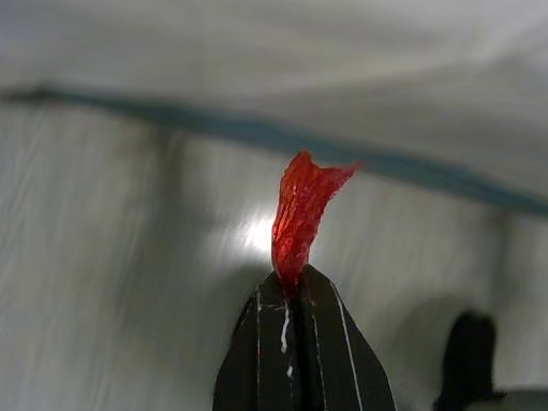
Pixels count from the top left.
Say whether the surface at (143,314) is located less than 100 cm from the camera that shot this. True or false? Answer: True.
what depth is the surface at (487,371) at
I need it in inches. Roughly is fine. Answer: Approx. 24 in.
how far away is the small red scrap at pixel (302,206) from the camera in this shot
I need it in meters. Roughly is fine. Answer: Approx. 0.10 m.
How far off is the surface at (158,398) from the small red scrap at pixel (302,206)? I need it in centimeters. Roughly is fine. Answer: Approx. 63 cm.
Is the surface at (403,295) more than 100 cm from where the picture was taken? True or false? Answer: False.
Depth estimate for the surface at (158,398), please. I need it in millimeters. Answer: Approx. 630 mm.
